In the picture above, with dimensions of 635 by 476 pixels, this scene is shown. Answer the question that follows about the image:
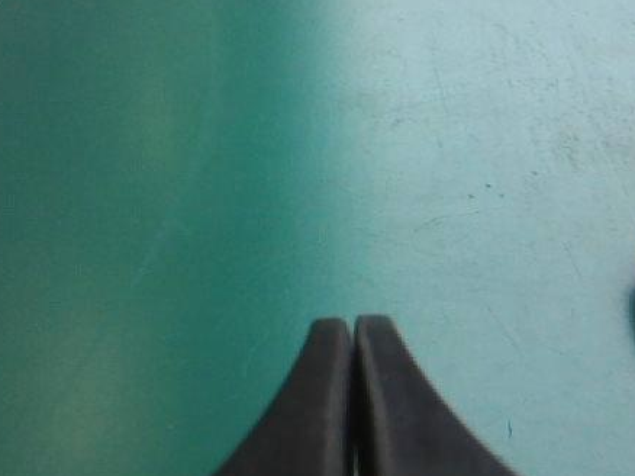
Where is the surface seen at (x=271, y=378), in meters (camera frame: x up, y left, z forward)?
(-0.059, 0.019, 0.313)

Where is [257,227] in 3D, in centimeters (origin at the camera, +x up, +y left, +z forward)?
(0.6, 3.1, 37.8)

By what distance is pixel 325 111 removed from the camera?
1.468 ft

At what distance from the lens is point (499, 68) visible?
474 millimetres

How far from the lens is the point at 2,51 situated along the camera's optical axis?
0.512 metres

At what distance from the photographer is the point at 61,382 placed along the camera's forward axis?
317 millimetres

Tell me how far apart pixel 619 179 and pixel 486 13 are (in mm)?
197

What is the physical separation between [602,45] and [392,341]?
1.485 feet

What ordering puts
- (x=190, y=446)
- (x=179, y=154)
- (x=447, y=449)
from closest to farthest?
(x=447, y=449), (x=190, y=446), (x=179, y=154)

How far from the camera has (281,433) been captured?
0.277 ft

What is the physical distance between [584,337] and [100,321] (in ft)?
0.719

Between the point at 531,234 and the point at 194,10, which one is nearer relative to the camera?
the point at 531,234

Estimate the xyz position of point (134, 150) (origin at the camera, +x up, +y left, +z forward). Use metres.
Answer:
(0.052, 0.109, 0.428)

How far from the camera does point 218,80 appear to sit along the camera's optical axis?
18.80 inches

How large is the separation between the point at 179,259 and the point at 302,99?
0.149 m

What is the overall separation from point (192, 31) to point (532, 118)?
0.255 metres

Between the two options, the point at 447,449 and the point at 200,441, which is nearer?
the point at 447,449

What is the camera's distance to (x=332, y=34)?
51.5 centimetres

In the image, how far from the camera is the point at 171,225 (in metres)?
0.381

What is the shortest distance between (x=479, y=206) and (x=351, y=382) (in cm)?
29.8

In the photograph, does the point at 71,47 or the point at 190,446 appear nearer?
the point at 190,446

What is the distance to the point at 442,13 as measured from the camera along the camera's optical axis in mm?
530

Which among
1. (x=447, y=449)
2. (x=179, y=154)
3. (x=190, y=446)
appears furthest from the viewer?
(x=179, y=154)
